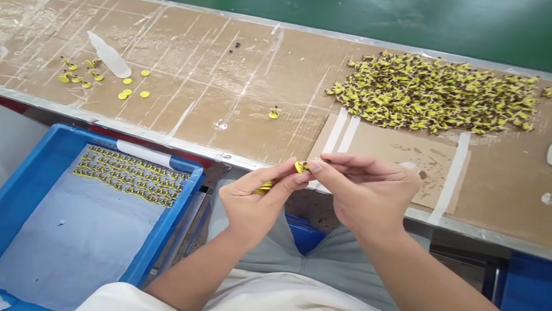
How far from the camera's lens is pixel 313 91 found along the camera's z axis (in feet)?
1.433

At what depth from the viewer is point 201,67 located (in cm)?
42.1

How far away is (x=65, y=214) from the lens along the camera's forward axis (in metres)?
0.429

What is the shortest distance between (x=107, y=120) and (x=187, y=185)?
0.237m

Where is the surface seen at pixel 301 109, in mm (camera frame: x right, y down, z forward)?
(42, -112, 415)

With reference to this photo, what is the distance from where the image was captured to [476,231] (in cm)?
38.8

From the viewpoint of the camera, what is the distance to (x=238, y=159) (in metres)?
0.357

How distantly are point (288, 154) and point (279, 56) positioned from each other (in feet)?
0.909

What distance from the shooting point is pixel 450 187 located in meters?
0.403

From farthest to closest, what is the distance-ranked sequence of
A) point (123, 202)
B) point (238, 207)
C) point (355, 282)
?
1. point (123, 202)
2. point (355, 282)
3. point (238, 207)

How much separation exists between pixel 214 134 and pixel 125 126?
0.176 m

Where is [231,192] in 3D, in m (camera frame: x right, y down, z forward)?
(-0.048, 0.054, 0.211)

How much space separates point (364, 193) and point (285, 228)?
0.328 metres

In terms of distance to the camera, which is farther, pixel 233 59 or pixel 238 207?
pixel 233 59

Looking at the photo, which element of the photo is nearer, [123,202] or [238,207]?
[238,207]

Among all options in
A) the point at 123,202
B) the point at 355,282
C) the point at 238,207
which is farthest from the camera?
the point at 123,202

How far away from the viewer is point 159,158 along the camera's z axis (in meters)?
0.436

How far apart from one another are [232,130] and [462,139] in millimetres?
403

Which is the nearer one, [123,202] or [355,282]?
[355,282]

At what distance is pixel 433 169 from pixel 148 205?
2.062 ft

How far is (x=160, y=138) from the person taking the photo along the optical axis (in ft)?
1.130

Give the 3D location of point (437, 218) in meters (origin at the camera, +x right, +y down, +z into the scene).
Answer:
(0.248, 0.135, 0.380)

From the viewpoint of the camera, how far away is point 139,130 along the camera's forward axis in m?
0.343
